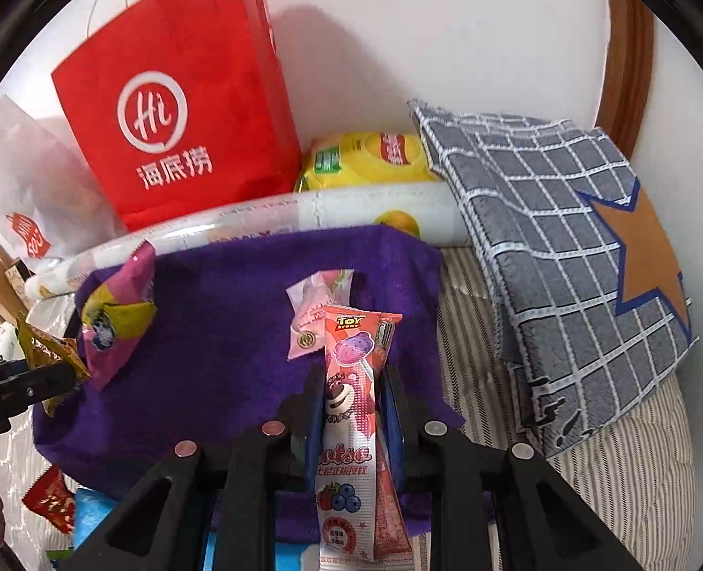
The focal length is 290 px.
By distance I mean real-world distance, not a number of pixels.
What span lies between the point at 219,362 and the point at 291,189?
0.565 ft

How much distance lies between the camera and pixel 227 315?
8.41 inches

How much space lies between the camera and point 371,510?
0.069 meters

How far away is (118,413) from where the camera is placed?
0.527 feet

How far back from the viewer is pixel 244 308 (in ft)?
0.710

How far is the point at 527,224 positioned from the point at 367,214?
125mm

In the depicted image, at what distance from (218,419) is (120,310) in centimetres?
11.3

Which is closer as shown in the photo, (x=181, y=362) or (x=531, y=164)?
(x=181, y=362)

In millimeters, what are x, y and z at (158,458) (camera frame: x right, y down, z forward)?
(-137, 119, 141)

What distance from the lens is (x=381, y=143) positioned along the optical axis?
0.961ft

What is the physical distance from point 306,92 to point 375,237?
21.9 cm

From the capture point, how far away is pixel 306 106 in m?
0.299

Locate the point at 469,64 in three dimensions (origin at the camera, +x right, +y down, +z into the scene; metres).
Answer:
(0.141, -0.272, 0.253)

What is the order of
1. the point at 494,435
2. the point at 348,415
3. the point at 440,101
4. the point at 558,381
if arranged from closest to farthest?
the point at 348,415
the point at 558,381
the point at 494,435
the point at 440,101

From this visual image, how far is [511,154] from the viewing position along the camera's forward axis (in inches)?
9.19

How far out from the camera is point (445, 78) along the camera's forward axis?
271mm

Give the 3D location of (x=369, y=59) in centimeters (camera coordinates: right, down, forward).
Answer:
(2.0, -26.1, 25.7)

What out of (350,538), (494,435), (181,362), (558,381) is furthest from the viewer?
(181,362)

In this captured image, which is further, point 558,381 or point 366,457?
point 558,381

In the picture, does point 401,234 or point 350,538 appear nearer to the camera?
point 350,538

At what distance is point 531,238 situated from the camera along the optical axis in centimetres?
17.7

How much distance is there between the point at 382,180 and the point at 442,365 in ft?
0.582

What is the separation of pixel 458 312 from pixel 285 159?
0.205m
